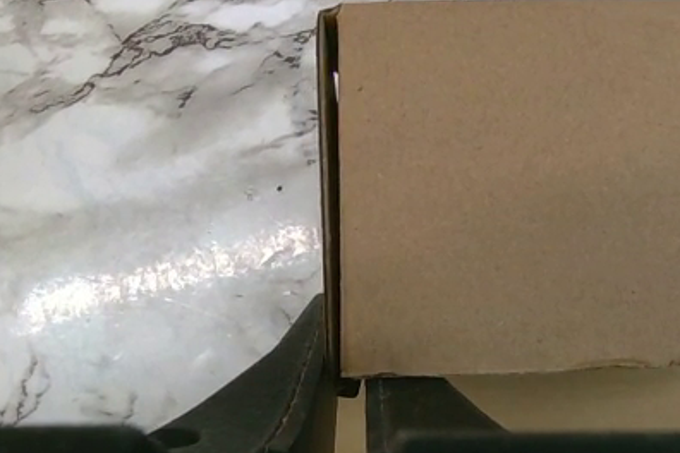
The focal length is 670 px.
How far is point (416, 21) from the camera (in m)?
0.105
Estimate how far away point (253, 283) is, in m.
0.205
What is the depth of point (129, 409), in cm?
20.1
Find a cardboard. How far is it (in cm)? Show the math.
Location: (649, 182)
Endpoints: (622, 0), (629, 364)
Size in pixels = √((629 - 622)² + (364 - 0)²) = 364 px
Physical size ≈ 5.6 cm
Distance = focal length · physical size / size in pixels = 670 · 5.6 / 364 = 10.3 cm
